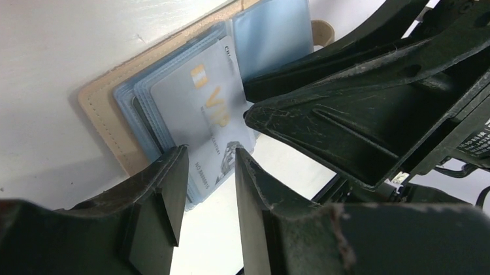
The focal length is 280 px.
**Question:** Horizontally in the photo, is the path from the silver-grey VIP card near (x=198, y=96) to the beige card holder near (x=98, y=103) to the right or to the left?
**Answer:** left

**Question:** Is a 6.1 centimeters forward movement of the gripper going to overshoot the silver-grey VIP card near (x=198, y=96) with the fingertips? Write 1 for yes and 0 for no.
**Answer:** 1

